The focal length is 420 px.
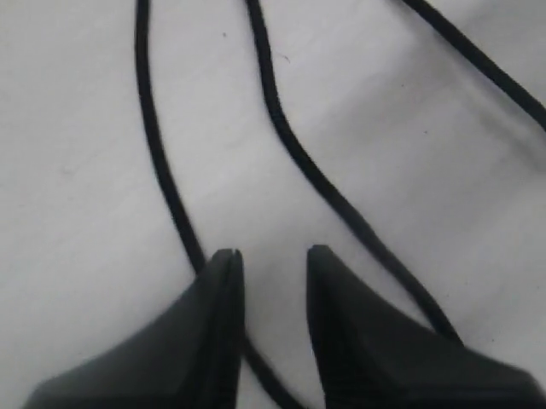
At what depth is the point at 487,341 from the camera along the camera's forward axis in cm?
18.9

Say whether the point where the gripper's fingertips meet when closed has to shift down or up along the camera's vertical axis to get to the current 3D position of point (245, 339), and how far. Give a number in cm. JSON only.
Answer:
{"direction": "down", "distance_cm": 3.6}

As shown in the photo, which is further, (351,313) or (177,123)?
(177,123)

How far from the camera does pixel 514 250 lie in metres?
0.195

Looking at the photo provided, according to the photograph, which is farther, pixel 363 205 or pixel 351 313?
pixel 363 205

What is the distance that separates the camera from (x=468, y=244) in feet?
0.639

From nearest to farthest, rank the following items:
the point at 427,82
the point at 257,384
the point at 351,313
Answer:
the point at 351,313, the point at 257,384, the point at 427,82

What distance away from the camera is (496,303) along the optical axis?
0.192 metres

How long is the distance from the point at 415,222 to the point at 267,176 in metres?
0.072

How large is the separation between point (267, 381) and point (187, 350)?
0.131 m

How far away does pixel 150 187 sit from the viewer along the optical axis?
193 mm

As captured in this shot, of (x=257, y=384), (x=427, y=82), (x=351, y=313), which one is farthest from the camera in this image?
(x=427, y=82)

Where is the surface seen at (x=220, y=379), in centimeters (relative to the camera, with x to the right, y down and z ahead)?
(-1.0, 3.7, 8.0)

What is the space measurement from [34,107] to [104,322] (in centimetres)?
10.3

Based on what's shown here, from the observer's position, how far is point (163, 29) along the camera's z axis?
0.666ft

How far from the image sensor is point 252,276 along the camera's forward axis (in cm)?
18.9

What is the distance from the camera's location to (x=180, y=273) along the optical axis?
0.618ft

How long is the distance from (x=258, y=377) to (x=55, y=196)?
121 millimetres

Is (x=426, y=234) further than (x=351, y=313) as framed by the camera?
Yes

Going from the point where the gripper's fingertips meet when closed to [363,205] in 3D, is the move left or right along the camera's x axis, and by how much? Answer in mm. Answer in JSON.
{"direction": "right", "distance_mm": 41}

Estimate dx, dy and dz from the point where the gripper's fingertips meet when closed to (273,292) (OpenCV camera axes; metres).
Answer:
(-0.001, 0.016, 0.069)

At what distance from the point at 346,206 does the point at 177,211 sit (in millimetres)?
78

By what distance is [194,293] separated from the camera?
0.294 ft

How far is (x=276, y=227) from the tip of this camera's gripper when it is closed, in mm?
74

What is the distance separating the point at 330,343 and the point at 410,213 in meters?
0.120

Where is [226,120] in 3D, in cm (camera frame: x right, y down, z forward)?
(-2.1, -3.1, 19.8)

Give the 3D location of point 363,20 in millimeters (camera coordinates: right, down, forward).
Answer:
(45, -81, 207)
